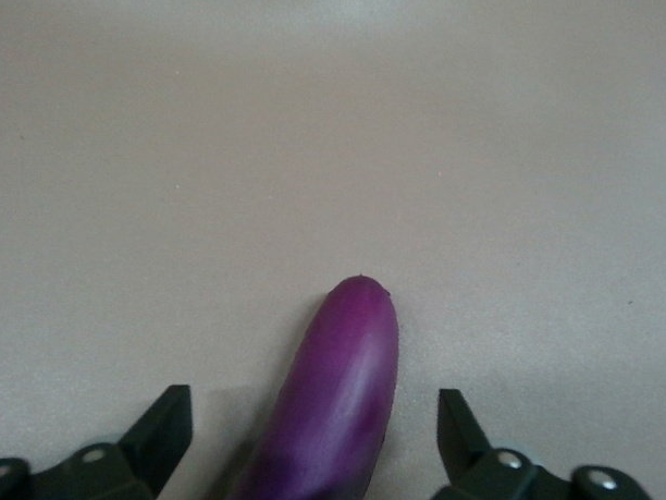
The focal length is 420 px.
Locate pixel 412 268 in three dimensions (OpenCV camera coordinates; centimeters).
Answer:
(3.8, 0.9, 20.0)

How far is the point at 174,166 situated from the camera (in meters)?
0.199

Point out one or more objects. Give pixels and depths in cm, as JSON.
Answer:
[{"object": "eggplant", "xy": [344, 392], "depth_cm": 13.7}]

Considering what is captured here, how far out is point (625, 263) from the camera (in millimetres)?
221

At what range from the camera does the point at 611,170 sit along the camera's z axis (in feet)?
0.801

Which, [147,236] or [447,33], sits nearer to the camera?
[147,236]

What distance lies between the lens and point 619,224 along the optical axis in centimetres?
23.0

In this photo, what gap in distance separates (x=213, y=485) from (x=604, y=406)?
17.4cm

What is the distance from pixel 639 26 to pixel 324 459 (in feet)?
1.182

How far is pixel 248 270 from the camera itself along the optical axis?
0.186 metres

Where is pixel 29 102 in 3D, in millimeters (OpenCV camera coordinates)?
(-142, -69, 199)

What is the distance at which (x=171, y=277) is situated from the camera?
0.590ft

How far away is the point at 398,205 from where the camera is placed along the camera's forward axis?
0.693ft

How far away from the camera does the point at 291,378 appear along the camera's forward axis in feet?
0.488

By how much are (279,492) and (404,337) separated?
0.281ft

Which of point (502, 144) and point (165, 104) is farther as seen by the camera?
point (502, 144)

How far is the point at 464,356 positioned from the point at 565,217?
0.102 metres

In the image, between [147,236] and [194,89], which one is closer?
[147,236]
